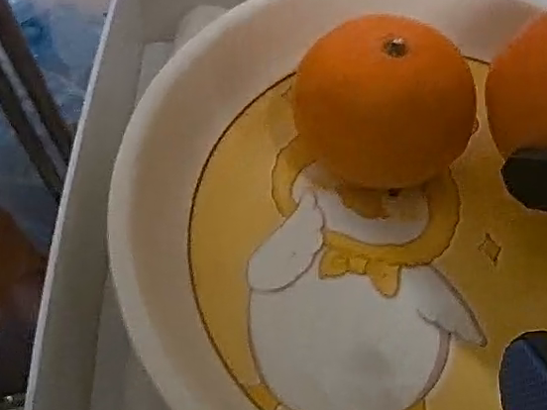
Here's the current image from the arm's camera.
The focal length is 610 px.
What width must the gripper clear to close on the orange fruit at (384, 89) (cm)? 5.6 cm
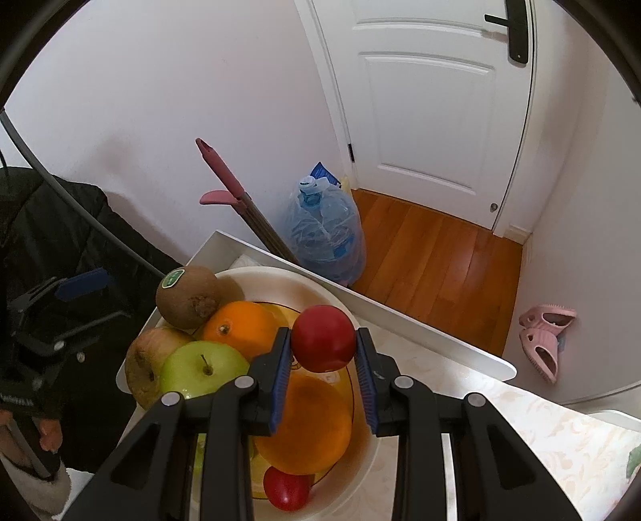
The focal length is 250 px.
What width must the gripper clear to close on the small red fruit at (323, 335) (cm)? 2.9 cm
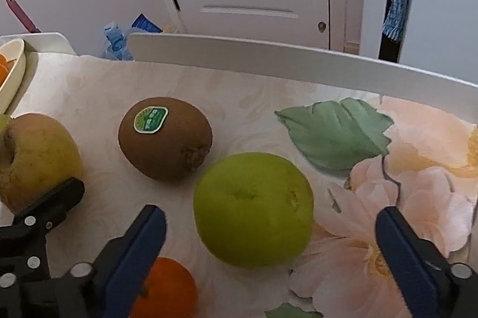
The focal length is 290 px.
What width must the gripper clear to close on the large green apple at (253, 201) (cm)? 4.8 cm
